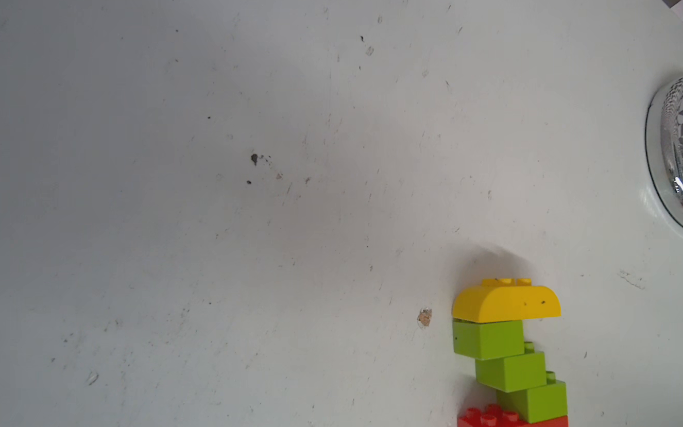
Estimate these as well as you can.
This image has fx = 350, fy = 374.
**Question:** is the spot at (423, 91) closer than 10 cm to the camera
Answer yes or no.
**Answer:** No.

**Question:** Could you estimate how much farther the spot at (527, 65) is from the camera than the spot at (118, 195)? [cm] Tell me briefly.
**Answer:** By about 9 cm.

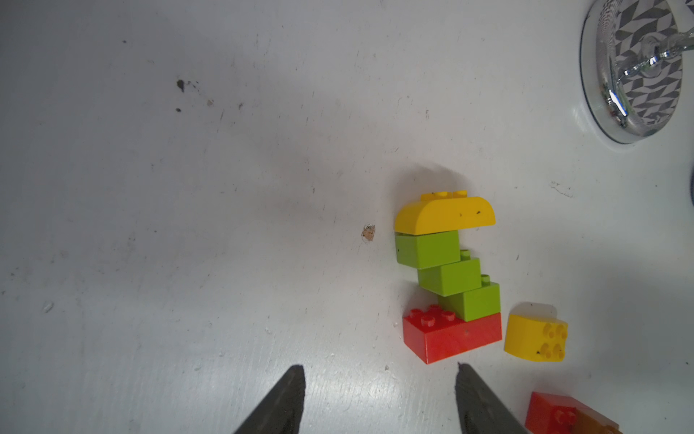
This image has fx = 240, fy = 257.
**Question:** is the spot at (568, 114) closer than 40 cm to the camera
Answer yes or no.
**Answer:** Yes.

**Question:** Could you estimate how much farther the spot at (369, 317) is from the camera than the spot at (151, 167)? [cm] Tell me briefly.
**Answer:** By about 4 cm.

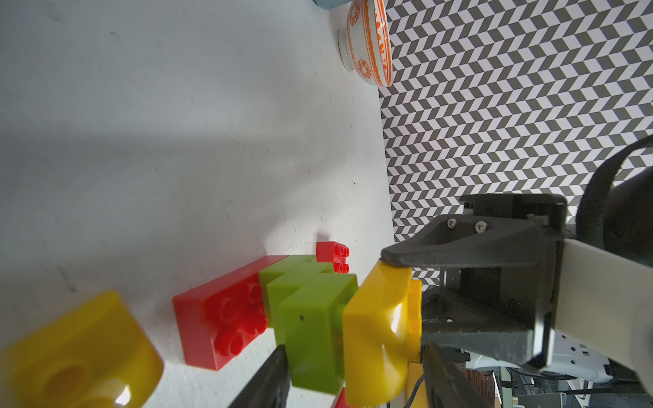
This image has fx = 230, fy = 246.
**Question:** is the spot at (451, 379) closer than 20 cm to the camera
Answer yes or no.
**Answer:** Yes.

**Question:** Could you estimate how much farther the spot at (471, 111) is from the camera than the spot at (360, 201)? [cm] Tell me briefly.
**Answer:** By about 18 cm.

